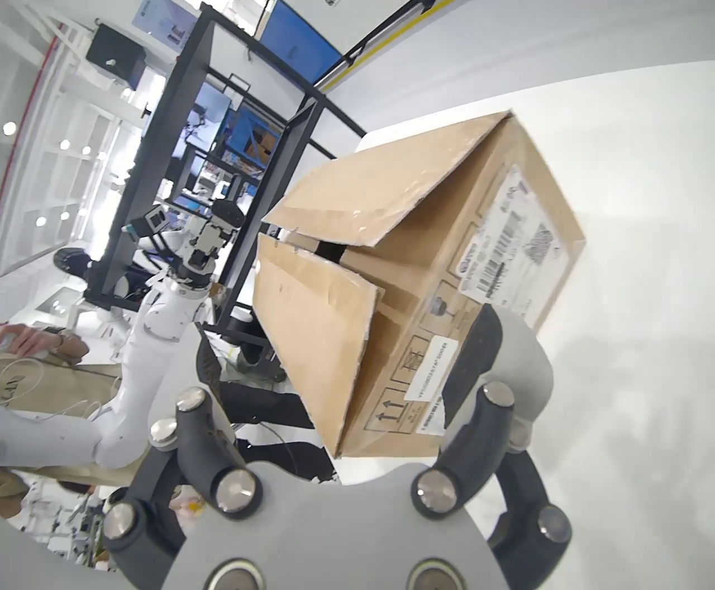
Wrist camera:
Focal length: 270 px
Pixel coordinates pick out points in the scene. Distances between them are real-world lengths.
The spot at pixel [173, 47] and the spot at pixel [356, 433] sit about 4.673 meters from each other.
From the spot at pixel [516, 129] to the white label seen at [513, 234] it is 0.068 meters.
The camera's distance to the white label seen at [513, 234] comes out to 0.186 meters.
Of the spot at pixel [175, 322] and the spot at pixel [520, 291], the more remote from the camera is the spot at pixel [175, 322].
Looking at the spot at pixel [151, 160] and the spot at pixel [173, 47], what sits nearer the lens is the spot at pixel [151, 160].
